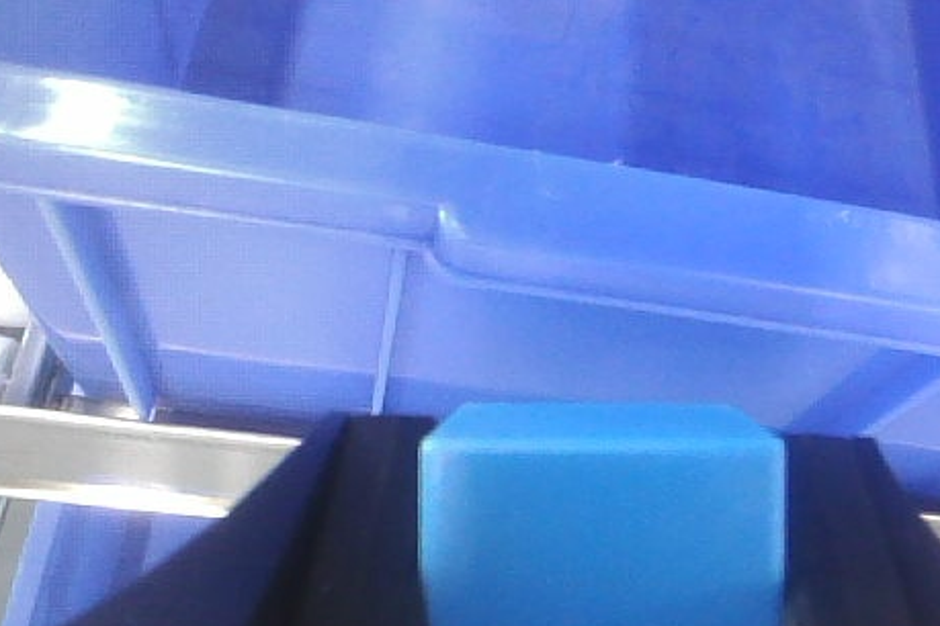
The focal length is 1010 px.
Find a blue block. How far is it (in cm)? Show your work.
Pixel: (603, 541)
Endpoints: (429, 605), (779, 605)
Apparent span = 779 - 429 = 350 px
True span ≈ 3.2 cm
Distance = focal length * true span / apparent span = 1010 * 3.2 / 350 = 9.2 cm
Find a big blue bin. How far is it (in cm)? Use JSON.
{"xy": [822, 131], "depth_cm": 44.3}
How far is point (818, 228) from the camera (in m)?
0.199
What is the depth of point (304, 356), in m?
0.275
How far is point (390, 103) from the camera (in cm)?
39.5
